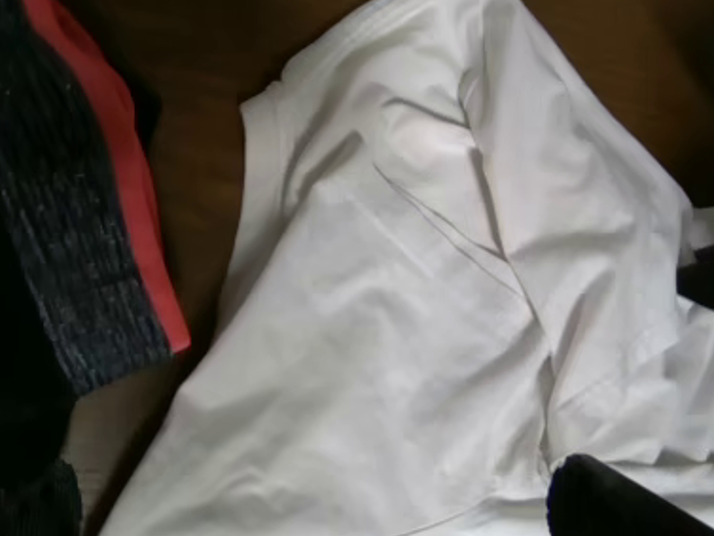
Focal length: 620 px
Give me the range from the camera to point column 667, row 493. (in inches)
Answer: 14.1 in
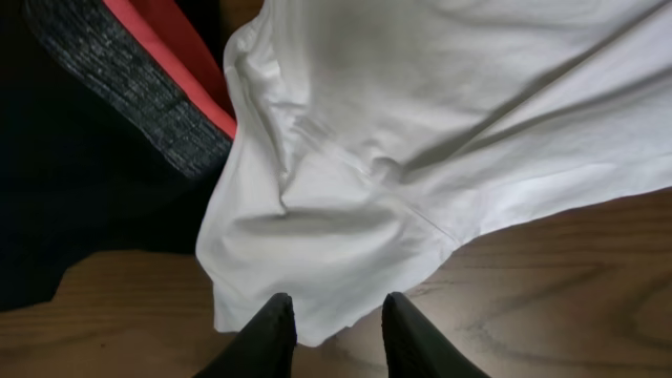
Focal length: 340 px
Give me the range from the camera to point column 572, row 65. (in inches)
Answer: 8.5 in
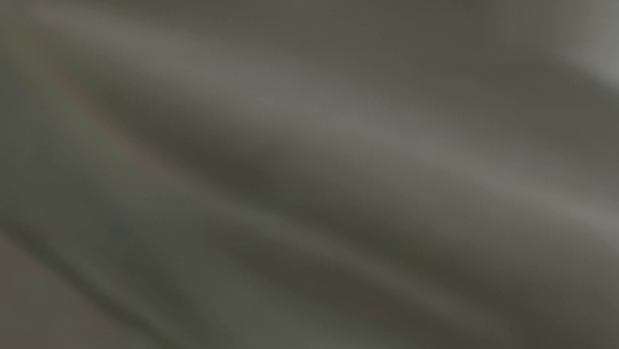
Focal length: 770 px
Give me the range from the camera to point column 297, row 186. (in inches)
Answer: 3.9 in
